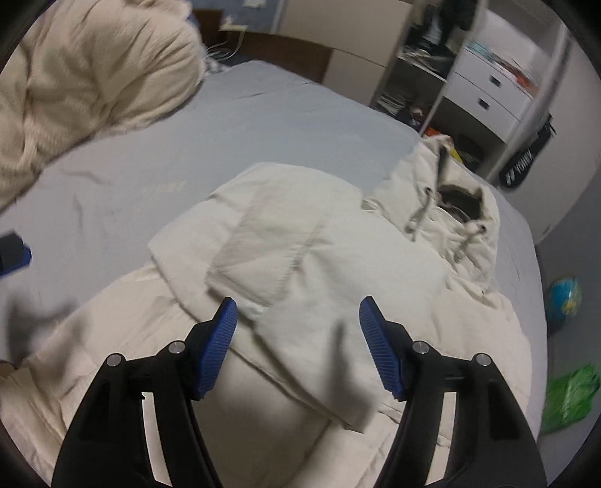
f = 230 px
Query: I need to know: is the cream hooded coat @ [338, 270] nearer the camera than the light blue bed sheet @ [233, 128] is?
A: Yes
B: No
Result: A
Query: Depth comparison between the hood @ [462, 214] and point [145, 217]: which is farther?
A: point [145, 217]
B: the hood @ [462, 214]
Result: B
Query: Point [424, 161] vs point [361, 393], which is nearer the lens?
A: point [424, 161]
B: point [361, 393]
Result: B
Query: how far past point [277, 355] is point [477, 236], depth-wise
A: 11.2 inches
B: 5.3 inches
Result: B
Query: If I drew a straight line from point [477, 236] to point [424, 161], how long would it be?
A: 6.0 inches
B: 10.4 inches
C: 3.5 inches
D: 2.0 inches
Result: A
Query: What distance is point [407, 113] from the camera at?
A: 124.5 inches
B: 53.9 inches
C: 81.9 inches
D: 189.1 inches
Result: B
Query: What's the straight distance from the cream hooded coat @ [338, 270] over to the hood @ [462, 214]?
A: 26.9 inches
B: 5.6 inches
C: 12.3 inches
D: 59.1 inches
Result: C
